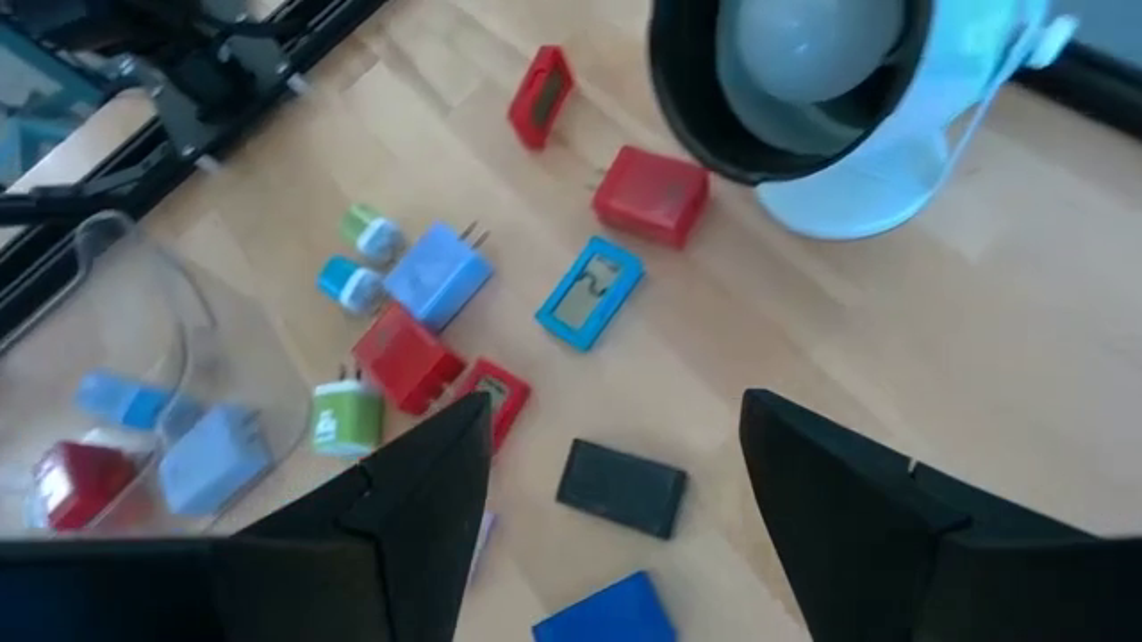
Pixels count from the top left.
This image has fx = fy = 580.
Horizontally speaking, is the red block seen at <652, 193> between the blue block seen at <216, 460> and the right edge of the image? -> yes
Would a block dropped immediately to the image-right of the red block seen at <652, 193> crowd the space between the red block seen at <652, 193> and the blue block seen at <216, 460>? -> no
